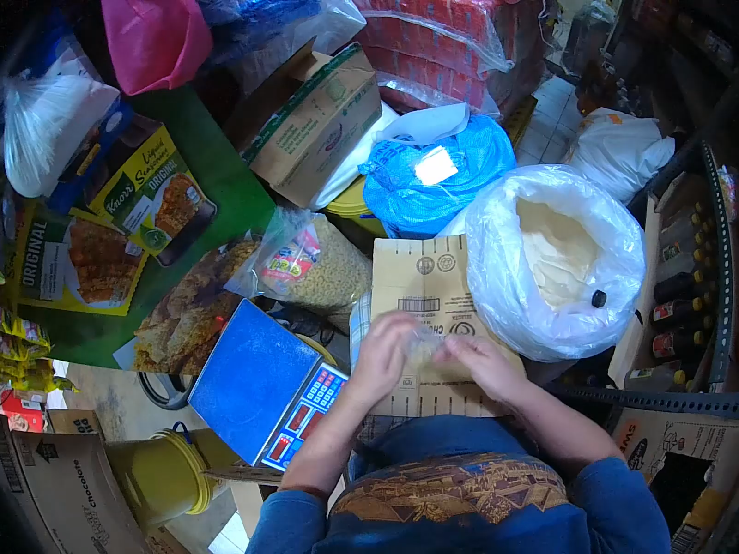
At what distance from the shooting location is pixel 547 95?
1.237 metres

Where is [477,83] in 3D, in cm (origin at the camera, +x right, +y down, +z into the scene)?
(23.1, -43.8, 49.3)

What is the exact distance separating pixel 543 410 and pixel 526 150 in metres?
1.234

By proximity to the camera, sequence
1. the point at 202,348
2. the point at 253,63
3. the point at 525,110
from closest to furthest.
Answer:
the point at 253,63 < the point at 202,348 < the point at 525,110

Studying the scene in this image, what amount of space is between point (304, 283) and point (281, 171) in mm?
250

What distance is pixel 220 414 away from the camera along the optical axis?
0.511m

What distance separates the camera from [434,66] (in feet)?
1.675

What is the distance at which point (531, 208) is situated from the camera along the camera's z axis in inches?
20.42

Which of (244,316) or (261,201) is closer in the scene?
(261,201)

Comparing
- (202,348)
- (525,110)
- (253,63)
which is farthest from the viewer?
(525,110)

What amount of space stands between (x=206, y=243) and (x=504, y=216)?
513 mm

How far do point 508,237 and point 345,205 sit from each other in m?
0.454

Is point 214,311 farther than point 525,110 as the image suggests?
No

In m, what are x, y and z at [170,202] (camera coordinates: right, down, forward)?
(-0.301, -0.114, 0.340)

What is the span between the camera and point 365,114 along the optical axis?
58.6 centimetres

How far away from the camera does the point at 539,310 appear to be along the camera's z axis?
0.403m

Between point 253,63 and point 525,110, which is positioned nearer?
point 253,63

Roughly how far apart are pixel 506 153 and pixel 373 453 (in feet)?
2.160

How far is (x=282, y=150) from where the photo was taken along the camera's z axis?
0.476 meters

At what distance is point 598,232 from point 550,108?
1364 millimetres

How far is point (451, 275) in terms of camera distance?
1.631 ft

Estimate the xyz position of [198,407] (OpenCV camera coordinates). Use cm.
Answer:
(-40.5, 29.7, 52.2)

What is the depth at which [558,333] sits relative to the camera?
35.9 centimetres
